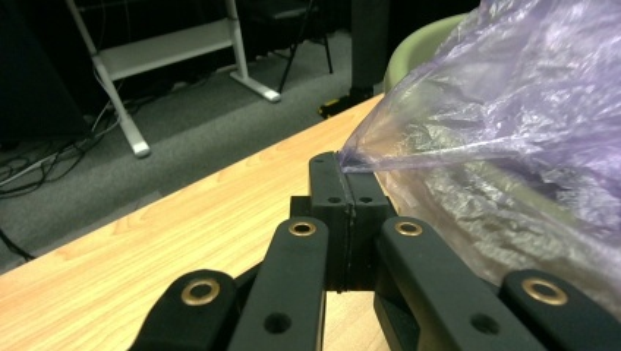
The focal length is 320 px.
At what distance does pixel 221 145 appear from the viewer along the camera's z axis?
5.036 ft

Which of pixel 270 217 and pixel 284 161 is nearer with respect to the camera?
pixel 270 217

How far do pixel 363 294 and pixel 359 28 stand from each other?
1.37m

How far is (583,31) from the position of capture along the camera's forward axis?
11.7 cm

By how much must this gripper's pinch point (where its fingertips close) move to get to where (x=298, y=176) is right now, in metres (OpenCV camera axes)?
(-0.025, -0.007, 0.270)

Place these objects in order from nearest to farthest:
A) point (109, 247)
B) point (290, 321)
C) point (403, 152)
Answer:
1. point (290, 321)
2. point (403, 152)
3. point (109, 247)

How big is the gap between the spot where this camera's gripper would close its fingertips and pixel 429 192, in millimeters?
32

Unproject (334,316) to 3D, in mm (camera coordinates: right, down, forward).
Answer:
(19, 112, 253)

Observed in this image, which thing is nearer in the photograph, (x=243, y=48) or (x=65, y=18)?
(x=65, y=18)

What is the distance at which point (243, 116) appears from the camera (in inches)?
68.04

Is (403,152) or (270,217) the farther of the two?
(270,217)

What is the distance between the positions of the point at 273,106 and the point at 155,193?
31.83 inches

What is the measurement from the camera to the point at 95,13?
1.49 meters

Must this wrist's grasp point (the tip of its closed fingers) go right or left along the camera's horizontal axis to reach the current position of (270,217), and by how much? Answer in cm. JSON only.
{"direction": "left", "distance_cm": 5.2}

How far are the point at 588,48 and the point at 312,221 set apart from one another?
117mm

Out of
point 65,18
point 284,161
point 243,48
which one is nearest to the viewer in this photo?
point 284,161

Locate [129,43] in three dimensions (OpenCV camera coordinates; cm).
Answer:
(-94.4, -69.3, 164.5)

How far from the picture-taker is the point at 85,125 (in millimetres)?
1390

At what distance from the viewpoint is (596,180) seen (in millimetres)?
89

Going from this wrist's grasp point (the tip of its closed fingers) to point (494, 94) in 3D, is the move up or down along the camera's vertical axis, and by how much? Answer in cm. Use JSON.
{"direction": "up", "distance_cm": 3.5}

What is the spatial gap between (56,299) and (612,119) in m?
0.38

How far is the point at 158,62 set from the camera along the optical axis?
1.66 meters

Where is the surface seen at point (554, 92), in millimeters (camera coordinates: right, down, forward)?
(79, -27, 102)

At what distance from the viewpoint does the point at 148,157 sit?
1.48 metres

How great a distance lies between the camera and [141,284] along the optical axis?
28.1cm

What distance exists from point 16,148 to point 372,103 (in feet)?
5.99

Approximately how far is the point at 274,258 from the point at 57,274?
1.083ft
